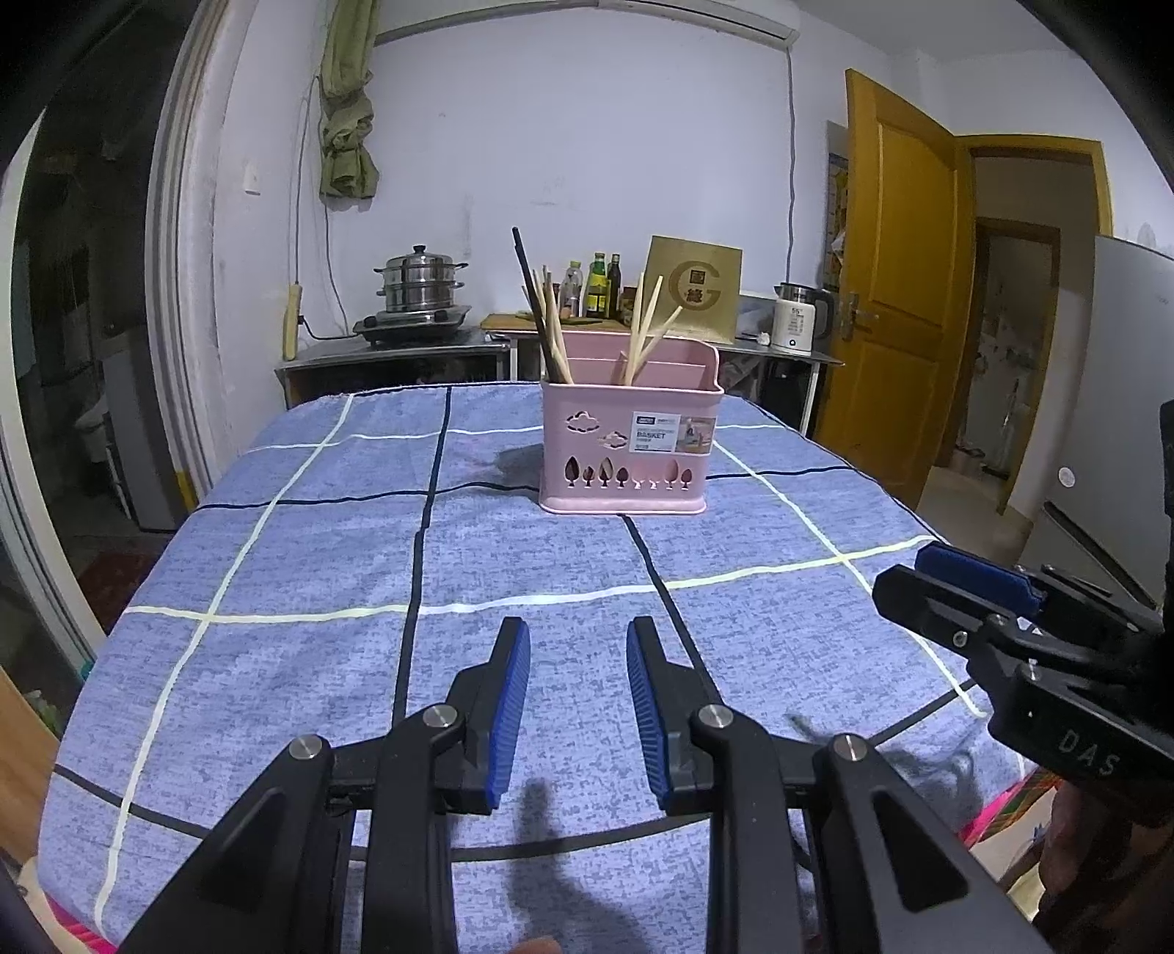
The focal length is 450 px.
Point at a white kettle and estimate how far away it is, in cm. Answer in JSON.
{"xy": [797, 327], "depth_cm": 125.3}
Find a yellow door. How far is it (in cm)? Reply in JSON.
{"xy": [892, 323], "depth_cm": 133.2}
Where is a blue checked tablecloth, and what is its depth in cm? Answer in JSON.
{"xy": [514, 558], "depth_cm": 31.7}
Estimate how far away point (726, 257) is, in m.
1.13
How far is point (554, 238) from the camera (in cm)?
145.4
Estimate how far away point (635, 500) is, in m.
0.38
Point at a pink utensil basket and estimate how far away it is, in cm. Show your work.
Location: (624, 456)
Edges: (543, 421), (715, 425)
Span in the image = √((715 − 543)² + (425 − 421)²) = 172 px
True span ≈ 13.9 cm
Distance = focal length × true span / span in the image = 450 × 13.9 / 172 = 36.4 cm
